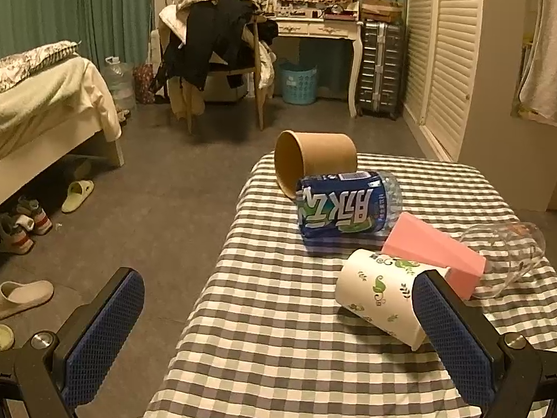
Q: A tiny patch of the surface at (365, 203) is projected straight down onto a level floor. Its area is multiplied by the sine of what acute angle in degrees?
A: 25
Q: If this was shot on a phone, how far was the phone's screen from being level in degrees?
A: 57
